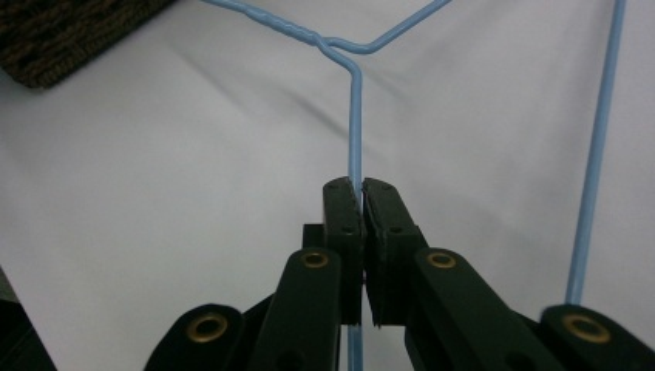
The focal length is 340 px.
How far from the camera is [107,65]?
199 mm

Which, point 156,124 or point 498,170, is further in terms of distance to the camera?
point 156,124

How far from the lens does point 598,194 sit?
14.0 cm

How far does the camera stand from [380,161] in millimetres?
157

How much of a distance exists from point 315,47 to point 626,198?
0.161 metres

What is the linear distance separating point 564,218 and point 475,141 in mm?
49

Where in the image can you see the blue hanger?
(356, 116)

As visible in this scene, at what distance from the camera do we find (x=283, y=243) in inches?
5.83

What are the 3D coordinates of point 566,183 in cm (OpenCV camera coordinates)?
(10.3, -0.1, 14.3)

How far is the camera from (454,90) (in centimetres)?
16.6

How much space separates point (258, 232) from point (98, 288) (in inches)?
3.03

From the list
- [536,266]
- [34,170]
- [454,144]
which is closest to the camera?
[536,266]

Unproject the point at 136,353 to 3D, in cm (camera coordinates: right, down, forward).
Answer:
(-7.9, 7.0, 13.8)

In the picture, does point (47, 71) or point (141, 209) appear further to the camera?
point (47, 71)

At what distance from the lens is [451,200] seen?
147 mm

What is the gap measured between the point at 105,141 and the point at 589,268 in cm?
23.4

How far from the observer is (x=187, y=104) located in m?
0.182

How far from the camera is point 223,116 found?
0.176 m
